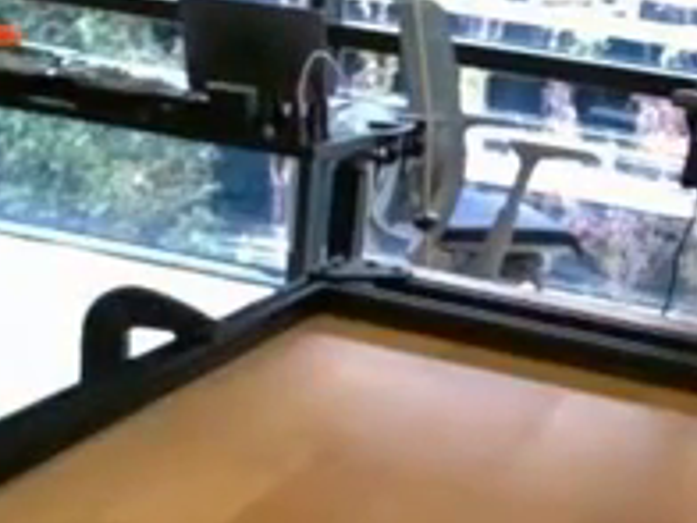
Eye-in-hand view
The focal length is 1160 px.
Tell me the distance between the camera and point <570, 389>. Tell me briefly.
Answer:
Somewhere near 0.71m.
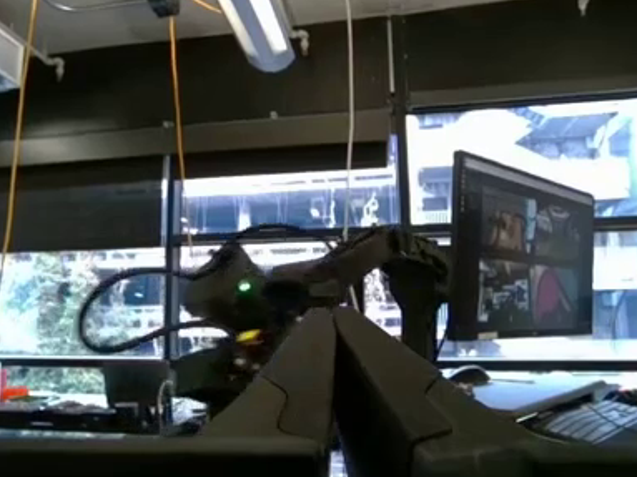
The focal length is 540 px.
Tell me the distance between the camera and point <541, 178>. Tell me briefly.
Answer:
Somewhere near 1.21m.
